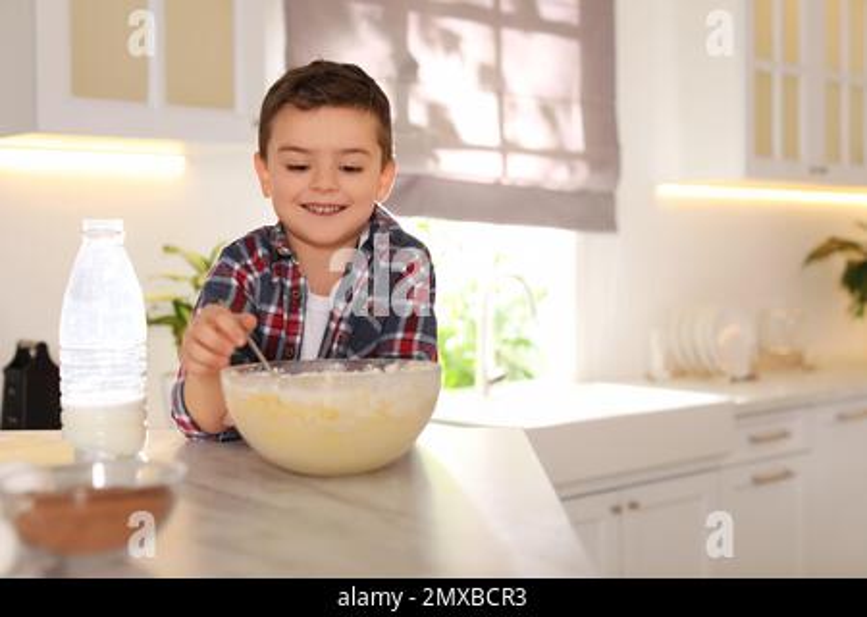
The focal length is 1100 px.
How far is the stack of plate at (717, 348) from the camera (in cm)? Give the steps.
Edge pixels: (666, 343), (758, 343)
Real size ≈ 29.4 cm
Size in pixels = 758 - 666 = 92 px
Depth = focal length · real size / size in pixels = 1100 · 29.4 / 92 = 351.5 cm
